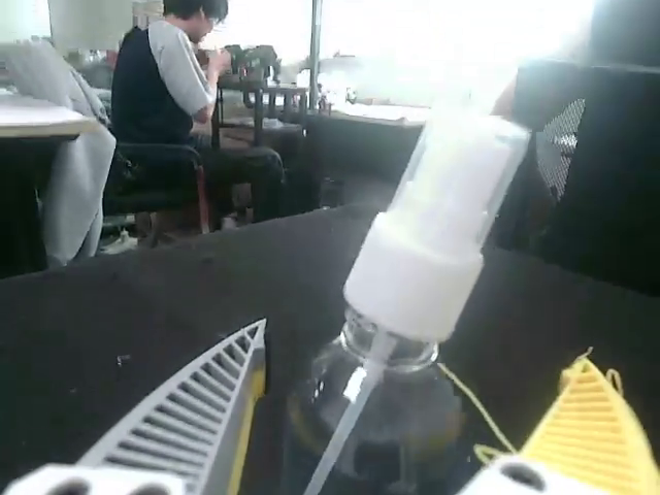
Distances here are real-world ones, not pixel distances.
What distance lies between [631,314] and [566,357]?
10.7 centimetres

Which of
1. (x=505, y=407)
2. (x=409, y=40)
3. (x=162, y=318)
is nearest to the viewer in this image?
(x=505, y=407)

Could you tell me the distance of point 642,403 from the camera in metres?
0.270

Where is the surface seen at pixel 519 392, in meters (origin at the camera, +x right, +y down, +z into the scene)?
(0.118, 0.088, 0.276)

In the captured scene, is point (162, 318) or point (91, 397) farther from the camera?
point (162, 318)

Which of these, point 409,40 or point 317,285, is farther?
point 409,40

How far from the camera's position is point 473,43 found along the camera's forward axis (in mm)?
2169

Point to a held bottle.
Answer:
(371,414)

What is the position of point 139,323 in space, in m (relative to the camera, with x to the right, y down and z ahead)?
(-0.131, 0.060, 0.345)

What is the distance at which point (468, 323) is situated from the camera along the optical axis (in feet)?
1.156

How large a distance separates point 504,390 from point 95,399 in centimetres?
23.6

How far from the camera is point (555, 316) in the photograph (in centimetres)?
36.8

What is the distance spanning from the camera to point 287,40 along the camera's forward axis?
263.5 centimetres

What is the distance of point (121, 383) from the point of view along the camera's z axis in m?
0.280

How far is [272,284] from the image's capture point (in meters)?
0.412

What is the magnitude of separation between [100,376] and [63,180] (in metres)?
0.965

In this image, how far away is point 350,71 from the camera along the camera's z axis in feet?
8.530

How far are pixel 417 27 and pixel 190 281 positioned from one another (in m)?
2.295
